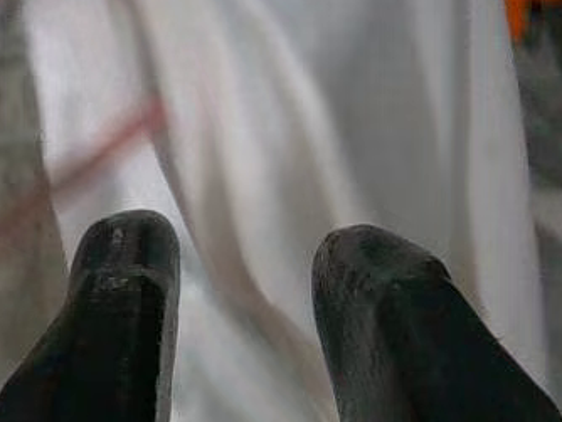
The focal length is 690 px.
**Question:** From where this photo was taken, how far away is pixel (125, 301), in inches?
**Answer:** 2.7 in

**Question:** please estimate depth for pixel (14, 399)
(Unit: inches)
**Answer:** 2.4 in

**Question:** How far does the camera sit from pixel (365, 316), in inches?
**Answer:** 3.1 in

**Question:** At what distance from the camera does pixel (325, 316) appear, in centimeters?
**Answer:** 9.4 cm

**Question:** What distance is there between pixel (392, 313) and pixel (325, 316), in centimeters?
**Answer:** 2.0 cm

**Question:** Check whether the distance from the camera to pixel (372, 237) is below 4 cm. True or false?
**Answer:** False

